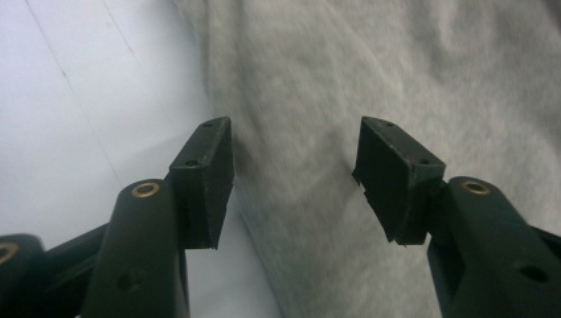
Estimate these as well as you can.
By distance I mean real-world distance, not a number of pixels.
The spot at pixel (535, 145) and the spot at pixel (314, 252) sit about 13 cm from each other.
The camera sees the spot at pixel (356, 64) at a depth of 13 cm.
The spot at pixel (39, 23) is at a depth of 13 cm.
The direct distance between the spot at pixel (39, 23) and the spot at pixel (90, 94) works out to 4 cm.
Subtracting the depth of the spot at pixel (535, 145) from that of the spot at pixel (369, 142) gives -5 cm.
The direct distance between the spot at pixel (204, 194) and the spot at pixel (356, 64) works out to 9 cm.
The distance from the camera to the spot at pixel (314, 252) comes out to 10 cm.
